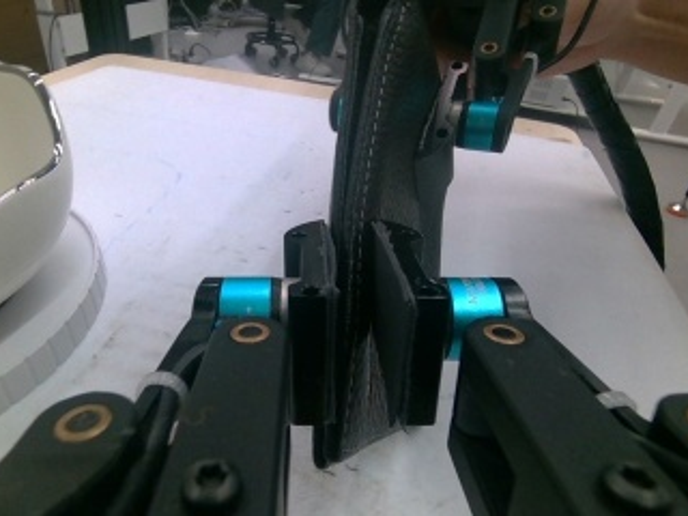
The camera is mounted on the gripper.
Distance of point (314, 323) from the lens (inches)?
Approximately 3.3 inches.
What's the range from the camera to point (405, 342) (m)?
About 0.081 meters.
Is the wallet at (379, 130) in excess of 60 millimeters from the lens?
yes
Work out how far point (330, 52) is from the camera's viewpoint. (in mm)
The camera is 2798 millimeters from point (330, 52).
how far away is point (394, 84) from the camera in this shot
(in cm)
I'd estimate 10.5 centimeters.
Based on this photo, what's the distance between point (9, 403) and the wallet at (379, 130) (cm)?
15.8 centimeters or so.
